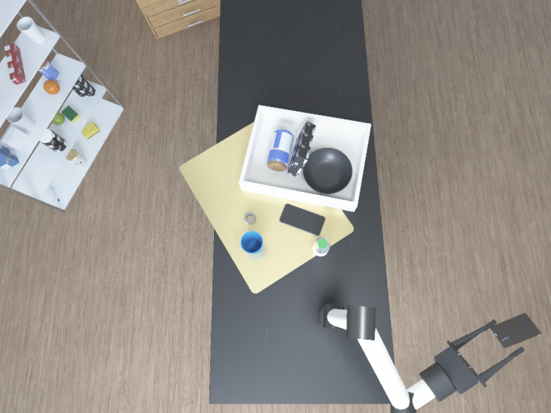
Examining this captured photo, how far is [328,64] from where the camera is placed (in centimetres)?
146.3

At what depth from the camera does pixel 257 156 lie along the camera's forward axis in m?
1.379

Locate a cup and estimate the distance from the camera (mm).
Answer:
[251,242], 1298 mm

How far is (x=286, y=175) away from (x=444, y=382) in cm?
78.8

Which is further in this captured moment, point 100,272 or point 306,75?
point 100,272

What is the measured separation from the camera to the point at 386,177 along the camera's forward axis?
2229mm

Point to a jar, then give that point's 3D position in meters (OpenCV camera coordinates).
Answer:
(280, 150), at (0.016, -0.193, 1.301)

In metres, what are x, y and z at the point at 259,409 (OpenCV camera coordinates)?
(-0.080, 1.040, 1.954)

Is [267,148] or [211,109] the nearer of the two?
[267,148]

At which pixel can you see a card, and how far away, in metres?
(515, 330), 0.873 metres

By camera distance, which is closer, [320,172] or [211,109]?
[320,172]

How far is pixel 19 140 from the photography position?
1.864 metres

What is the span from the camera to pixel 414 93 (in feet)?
7.731

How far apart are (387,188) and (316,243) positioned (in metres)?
1.166

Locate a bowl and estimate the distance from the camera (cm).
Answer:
(328, 171), 134.4 cm

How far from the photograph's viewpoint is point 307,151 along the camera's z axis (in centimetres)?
122.2

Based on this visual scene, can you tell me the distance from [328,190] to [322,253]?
230 mm

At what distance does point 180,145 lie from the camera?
235.7 cm

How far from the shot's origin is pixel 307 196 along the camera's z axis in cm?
125.5

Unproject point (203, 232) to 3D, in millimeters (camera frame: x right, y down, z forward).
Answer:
(-420, 154, 2206)

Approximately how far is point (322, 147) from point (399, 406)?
2.783ft
